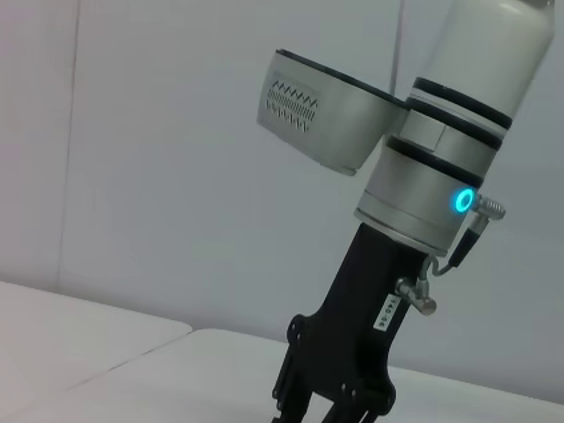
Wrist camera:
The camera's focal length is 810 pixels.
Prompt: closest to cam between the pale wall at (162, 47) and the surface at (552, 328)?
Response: The surface at (552, 328).

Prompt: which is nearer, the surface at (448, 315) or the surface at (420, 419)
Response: The surface at (420, 419).

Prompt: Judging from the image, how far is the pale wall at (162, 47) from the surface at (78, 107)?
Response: 12.6 centimeters.

